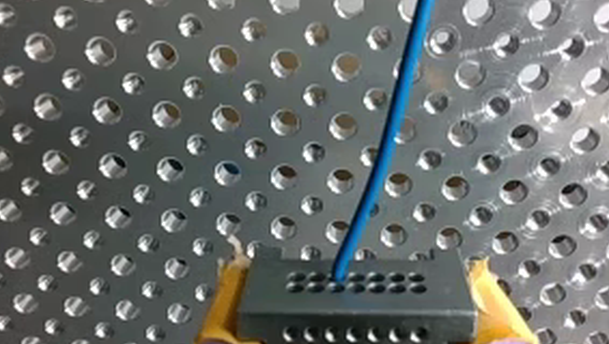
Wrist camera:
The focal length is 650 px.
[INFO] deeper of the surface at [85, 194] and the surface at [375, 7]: the surface at [85, 194]
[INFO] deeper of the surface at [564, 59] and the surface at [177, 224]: the surface at [177, 224]
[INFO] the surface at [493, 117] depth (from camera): 0.212 metres
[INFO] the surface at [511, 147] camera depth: 0.215 metres
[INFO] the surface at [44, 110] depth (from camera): 0.229 metres
